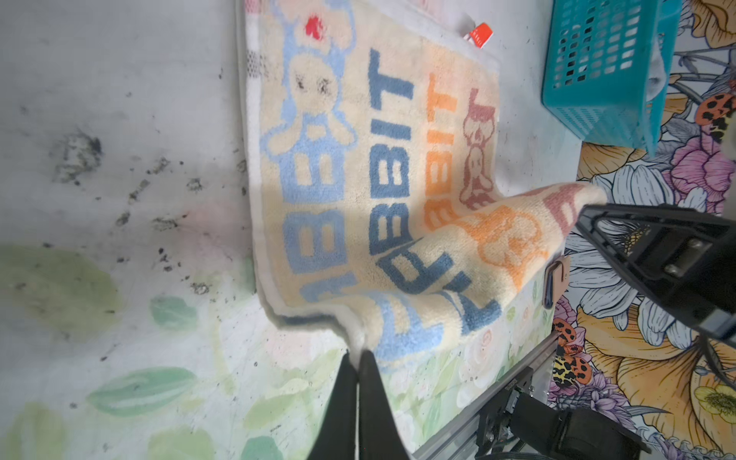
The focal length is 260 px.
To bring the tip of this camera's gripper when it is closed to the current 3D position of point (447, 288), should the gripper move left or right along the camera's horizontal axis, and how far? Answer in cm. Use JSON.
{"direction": "right", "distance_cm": 5.7}

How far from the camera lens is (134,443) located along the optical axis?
0.115 metres

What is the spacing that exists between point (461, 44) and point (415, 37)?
0.059 meters

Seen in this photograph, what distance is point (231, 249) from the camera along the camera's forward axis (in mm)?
131

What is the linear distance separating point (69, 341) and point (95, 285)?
0.021m

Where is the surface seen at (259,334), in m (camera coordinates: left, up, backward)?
(0.056, -0.060, -0.146)

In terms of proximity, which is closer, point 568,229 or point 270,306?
point 270,306

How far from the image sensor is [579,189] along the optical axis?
0.203 meters

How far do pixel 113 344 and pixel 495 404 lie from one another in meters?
0.461

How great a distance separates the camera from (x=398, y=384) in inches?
9.32

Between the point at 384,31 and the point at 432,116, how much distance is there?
0.067m

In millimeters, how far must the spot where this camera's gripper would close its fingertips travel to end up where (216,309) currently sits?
80

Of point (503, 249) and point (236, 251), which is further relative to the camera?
point (503, 249)

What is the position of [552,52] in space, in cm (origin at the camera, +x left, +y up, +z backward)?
(-26.4, 21.5, -35.2)

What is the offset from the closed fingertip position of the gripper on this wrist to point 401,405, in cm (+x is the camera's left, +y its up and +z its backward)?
(-4.1, -11.1, -14.9)

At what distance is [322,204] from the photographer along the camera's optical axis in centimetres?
15.2

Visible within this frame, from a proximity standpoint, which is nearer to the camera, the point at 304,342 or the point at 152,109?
the point at 152,109

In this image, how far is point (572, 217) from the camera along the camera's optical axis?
19.5 cm

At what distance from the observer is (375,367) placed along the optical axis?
0.275 ft

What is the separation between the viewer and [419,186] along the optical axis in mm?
206

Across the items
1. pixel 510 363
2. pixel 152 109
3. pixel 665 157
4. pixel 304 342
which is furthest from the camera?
pixel 665 157

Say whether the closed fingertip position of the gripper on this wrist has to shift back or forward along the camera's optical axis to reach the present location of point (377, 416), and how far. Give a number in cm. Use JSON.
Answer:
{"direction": "back", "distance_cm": 2.9}

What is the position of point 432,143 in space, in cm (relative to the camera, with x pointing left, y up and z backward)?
(-5.9, 5.9, -20.9)

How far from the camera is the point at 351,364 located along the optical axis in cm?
8.5

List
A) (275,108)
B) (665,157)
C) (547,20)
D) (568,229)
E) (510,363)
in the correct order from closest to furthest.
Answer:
(275,108)
(568,229)
(547,20)
(510,363)
(665,157)

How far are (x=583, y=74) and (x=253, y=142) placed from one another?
40.4 centimetres

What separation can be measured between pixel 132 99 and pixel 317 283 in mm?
110
